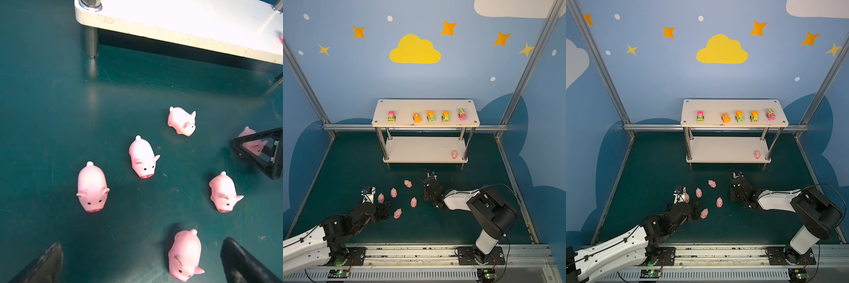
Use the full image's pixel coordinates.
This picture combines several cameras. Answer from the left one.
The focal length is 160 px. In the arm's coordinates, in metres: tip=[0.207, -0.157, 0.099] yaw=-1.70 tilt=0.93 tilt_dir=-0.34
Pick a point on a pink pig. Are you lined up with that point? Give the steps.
Pink pig: at (186, 255)
Where the gripper would land, going straight down: (116, 242)
Offset right in the picture ≈ 0.071 m
Offset up in the picture ≈ -0.012 m
Picture right, in the arm's axes = (cos(yaw), sin(yaw)) = (cos(-1.70), sin(-1.70)) = (-0.129, -0.992)
Picture up, in the arm's axes = (-sin(yaw), cos(yaw)) = (0.992, -0.129)
Move = offset right × picture right + offset up × picture up = 0.071 × (-0.129, -0.992) + (-0.012) × (0.992, -0.129) = (-0.021, -0.069) m
Target = tip + move = (0.207, -0.157) + (-0.021, -0.069) = (0.186, -0.226) m
Length of the move = √((-0.021)² + (-0.069)²) = 0.072 m
Lined up (within 0.02 m)? 0.072 ≥ 0.02, so no
